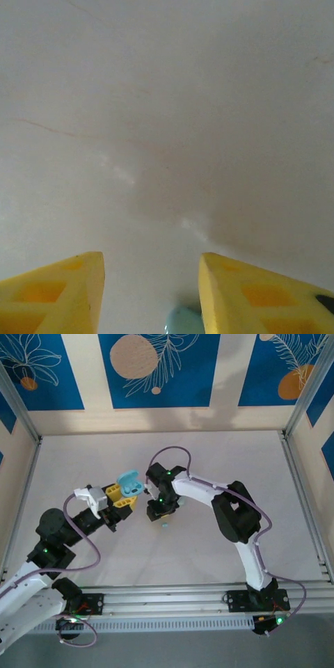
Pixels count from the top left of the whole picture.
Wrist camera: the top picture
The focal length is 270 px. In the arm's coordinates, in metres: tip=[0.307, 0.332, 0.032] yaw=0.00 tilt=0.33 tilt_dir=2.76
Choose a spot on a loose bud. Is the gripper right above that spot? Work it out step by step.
Loose bud: pixel (182, 321)
Where the gripper would land: (163, 239)
Gap right in the picture ~ 0.011 m
Gap up in the picture ~ -0.034 m
Picture right, in the arm's axes = (cos(yaw), sin(yaw)) = (cos(0.00), sin(0.00)) = (1.000, 0.000)
Picture up, in the arm's axes = (-sin(yaw), cos(yaw)) = (0.000, 1.000)
Move = gap right * picture right + gap up * picture up = 0.011 * (1.000, 0.000) + (-0.034) * (0.000, 1.000) = (0.011, -0.034) m
Goal = tip + move = (0.307, 0.332) + (0.011, -0.034) = (0.318, 0.298) m
Length of the move = sqrt(0.011**2 + (-0.034)**2) = 0.036 m
Lined up (within 0.02 m)? 0.036 >= 0.02, so no
